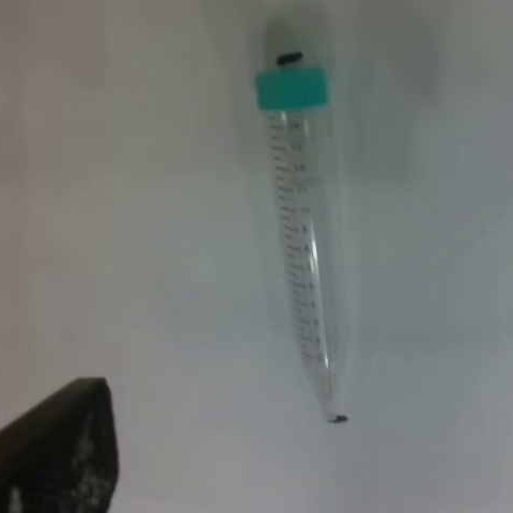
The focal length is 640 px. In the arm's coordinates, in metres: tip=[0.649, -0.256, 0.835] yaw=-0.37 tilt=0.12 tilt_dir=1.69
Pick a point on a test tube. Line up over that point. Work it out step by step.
Test tube: at (304, 246)
Where the gripper would land: (363, 263)
Gap right in the picture ≈ -0.021 m
Gap up in the picture ≈ 0.006 m
Picture right, in the arm's axes = (cos(yaw), sin(yaw)) = (cos(-0.37), sin(-0.37)) = (0.932, -0.362)
Picture up, in the arm's axes = (-sin(yaw), cos(yaw)) = (0.362, 0.932)
Move = gap right × picture right + gap up × picture up = -0.021 × (0.932, -0.362) + 0.006 × (0.362, 0.932) = (-0.017, 0.013) m
New position = tip + move = (0.649, -0.256) + (-0.017, 0.013) = (0.632, -0.243) m
Distance to move = √((-0.017)² + 0.013²) = 0.021 m
Already lined up (within 0.02 m)? 0.021 ≥ 0.02, so no
